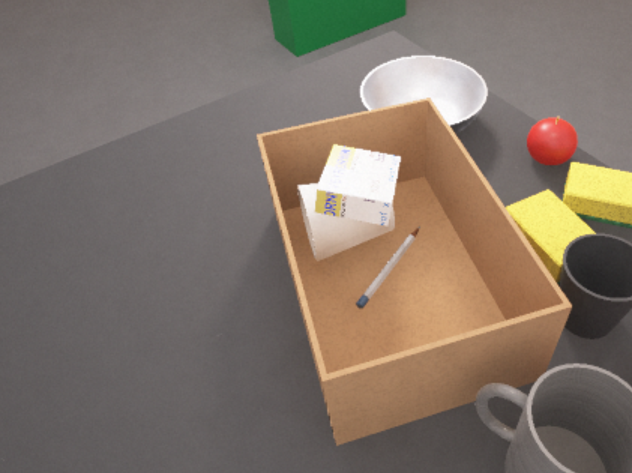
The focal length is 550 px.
Along the viewing direction, how far away is the spot at pixel (331, 271)? Reply in plain English.
The spot at pixel (331, 271) sits about 60.8 centimetres away.

What is the depth value of the spot at pixel (484, 244)? Reply in plain English.
Its depth is about 54.6 centimetres.

Please tell me the depth of the bowl @ (428, 80) as seen from the camera. Reply in plain English.
About 79.3 centimetres from the camera.

How far away does the box @ (358, 185) sit from the point where this was shot? Reply in plain English.
The depth is 52.9 centimetres.

Tell me the distance between the camera and the mug @ (580, 437). Reply in plain English.
Approximately 45.5 centimetres.

Please tell me the depth of the spot at pixel (96, 45) as seen from the camera. Reply in plain English.
Somewhere near 233.2 centimetres.

i need the depth for the spot at pixel (509, 332)
Reply in plain English.
Roughly 41.3 centimetres.

